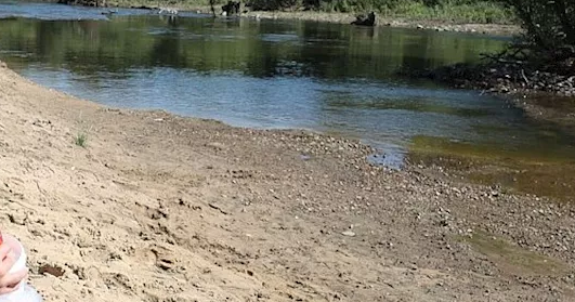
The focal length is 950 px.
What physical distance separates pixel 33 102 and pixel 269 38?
24057mm

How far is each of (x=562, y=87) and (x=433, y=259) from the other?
1635 cm

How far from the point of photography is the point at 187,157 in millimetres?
11852

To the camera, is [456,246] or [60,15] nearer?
[456,246]

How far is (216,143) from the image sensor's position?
13.3 metres

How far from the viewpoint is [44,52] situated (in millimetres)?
28486

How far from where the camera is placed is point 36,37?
34.3 metres

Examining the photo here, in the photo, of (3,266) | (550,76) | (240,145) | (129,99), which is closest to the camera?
(3,266)

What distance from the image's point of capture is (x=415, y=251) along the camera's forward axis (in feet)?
27.5

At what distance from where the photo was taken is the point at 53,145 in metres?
10.3

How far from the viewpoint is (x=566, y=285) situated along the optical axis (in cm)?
774

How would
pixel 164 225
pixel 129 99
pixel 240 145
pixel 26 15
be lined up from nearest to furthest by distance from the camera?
pixel 164 225 < pixel 240 145 < pixel 129 99 < pixel 26 15

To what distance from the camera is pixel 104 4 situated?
6253 cm

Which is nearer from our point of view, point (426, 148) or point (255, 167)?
point (255, 167)

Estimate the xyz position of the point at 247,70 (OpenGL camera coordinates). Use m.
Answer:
(-1.09, 2.19, -25.85)

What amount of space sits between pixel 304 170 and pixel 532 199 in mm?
2735

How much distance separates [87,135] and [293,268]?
554 cm

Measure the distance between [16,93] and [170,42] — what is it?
18870 millimetres

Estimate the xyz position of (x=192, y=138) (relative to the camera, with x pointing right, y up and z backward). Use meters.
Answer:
(-1.37, 0.19, -13.64)

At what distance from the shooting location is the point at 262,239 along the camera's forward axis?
323 inches

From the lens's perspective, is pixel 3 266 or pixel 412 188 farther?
pixel 412 188

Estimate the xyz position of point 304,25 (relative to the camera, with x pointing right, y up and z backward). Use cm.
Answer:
(88, 642, -4847)

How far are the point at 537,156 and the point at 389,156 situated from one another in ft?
7.67
